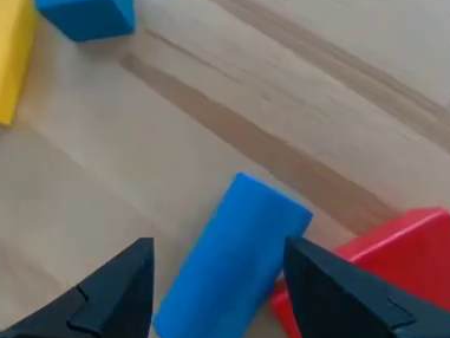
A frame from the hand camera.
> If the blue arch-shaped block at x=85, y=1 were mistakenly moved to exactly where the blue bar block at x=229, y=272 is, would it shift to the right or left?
right
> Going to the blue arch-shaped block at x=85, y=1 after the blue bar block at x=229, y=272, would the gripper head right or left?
left
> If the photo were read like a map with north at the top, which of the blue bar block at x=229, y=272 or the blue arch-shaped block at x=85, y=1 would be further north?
the blue arch-shaped block
